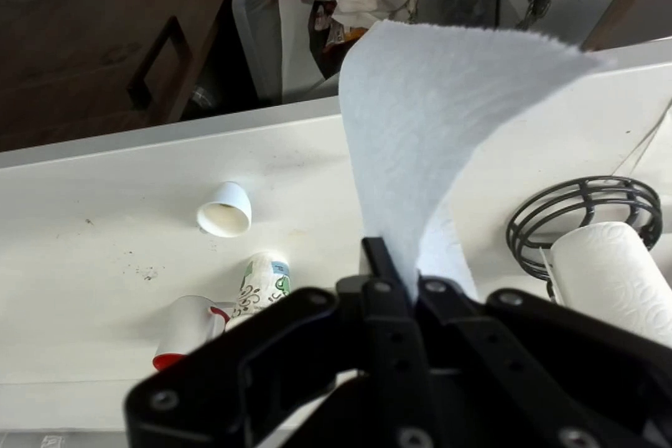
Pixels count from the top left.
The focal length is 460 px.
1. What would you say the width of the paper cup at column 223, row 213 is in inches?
2.6
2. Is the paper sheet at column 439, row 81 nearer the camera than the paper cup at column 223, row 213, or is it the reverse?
paper sheet
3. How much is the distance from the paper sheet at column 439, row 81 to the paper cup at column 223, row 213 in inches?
16.4
